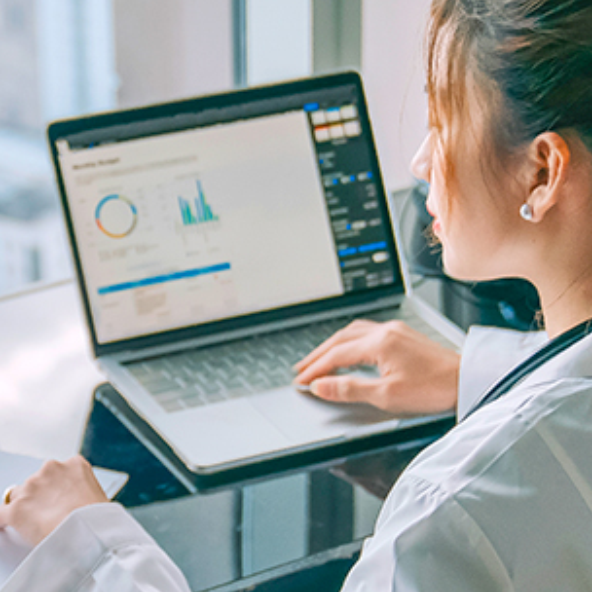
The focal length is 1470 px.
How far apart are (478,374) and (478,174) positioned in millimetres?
319

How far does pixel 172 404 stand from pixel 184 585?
36cm

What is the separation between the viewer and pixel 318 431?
127 cm

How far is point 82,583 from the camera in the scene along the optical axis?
968 millimetres

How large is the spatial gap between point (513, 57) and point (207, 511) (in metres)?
0.46

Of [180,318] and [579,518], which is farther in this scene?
[180,318]

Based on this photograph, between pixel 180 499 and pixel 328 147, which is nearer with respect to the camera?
pixel 180 499

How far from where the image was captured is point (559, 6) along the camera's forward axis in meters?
0.88

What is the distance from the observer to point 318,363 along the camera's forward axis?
4.40 ft

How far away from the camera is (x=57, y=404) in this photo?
1.35 meters

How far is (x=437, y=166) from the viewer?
101 centimetres

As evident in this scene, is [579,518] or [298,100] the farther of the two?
[298,100]

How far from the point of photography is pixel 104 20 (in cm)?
204

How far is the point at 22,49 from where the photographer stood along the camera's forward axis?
1986 mm

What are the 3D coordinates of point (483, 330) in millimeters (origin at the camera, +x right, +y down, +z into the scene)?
(165, 30, 1289)

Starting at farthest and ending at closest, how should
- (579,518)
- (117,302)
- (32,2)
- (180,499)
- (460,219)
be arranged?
(32,2) > (117,302) > (180,499) > (460,219) > (579,518)

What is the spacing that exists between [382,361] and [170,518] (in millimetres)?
271

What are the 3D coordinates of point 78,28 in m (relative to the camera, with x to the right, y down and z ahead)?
(-0.29, -0.36, 2.03)

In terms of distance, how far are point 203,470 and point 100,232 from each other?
0.29 metres

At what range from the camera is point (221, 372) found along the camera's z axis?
1.37 metres

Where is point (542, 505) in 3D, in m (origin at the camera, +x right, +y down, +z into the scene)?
(0.14, 0.12, 0.80)

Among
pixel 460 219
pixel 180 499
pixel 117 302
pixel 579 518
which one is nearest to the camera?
pixel 579 518

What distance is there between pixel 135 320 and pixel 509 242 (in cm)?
53
